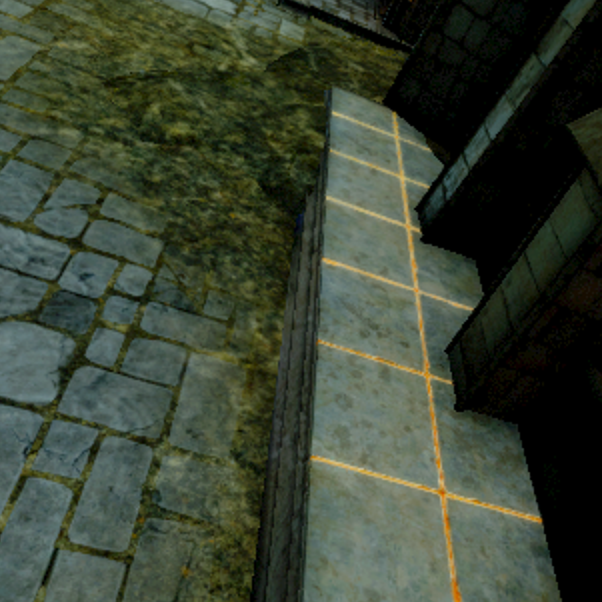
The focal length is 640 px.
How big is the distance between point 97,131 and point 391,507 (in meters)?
4.82

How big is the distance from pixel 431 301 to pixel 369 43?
289 inches

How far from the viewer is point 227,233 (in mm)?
6094

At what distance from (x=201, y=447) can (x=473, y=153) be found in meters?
4.06

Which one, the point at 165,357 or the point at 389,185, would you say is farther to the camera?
the point at 389,185

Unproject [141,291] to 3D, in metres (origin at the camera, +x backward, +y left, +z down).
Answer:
(-5.08, 1.27, -0.07)

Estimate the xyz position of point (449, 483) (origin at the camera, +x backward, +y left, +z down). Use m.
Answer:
(-4.28, -1.00, 1.24)

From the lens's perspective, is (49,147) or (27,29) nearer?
(49,147)

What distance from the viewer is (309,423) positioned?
14.2ft

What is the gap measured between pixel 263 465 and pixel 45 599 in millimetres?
1557

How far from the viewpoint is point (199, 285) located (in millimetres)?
5386

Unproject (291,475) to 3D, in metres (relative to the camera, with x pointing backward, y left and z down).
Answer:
(-4.10, 0.07, 1.14)

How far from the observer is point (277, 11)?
1187 cm

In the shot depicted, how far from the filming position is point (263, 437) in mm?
4390

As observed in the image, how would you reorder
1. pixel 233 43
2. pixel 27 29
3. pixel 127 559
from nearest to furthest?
pixel 127 559 → pixel 27 29 → pixel 233 43

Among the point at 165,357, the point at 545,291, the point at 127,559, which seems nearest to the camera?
the point at 127,559

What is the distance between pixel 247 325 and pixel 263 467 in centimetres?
137

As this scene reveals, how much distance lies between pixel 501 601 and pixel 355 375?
1805 mm

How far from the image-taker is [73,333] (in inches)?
177

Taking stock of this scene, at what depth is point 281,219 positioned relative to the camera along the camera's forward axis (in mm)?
6615

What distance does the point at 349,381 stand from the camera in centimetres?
470

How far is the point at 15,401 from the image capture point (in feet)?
12.9

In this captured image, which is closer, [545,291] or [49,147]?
[545,291]
